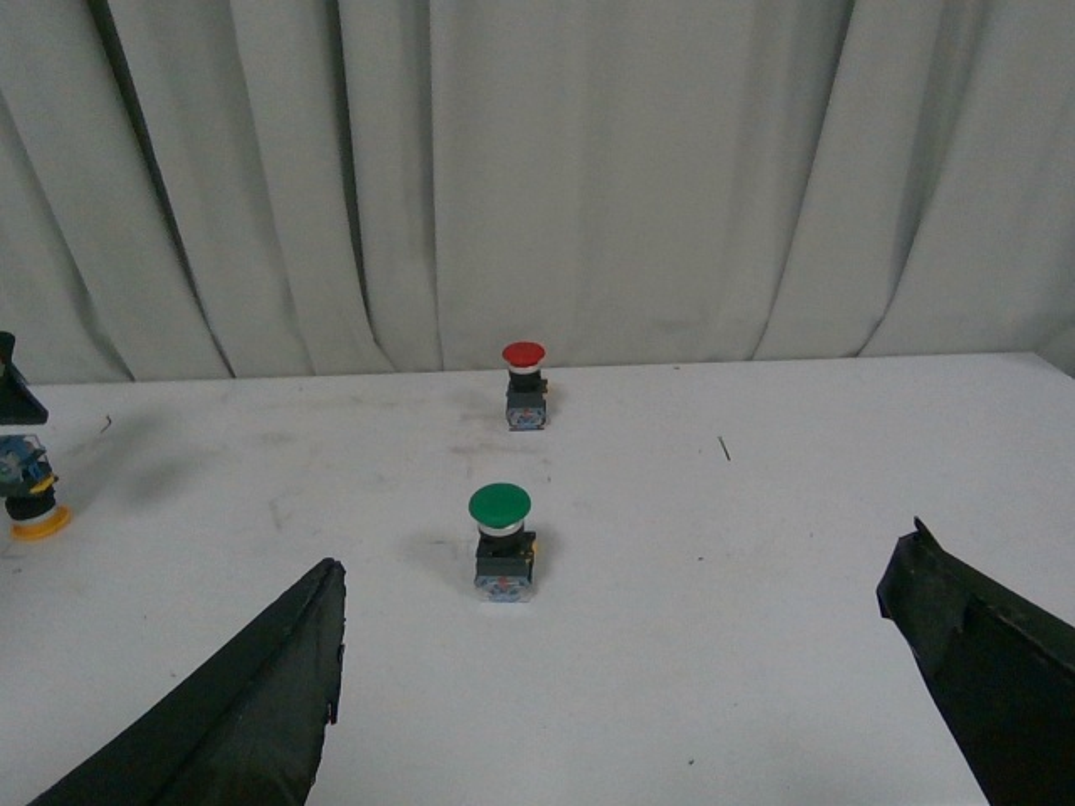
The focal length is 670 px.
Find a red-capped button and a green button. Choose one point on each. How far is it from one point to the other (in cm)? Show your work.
Red-capped button: pixel (524, 353), depth ≈ 58.9 cm
Green button: pixel (498, 504), depth ≈ 41.7 cm
Offset across the image ≈ 11.0 cm
Depth offset = 58.9 - 41.7 = 17.2 cm
Total distance = sqrt(offset across the image^2 + depth offset^2) = sqrt(11.0^2 + 17.2^2) = 20.4 cm
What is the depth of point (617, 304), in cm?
67.3
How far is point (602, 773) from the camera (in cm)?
34.2
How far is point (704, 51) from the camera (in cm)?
53.4
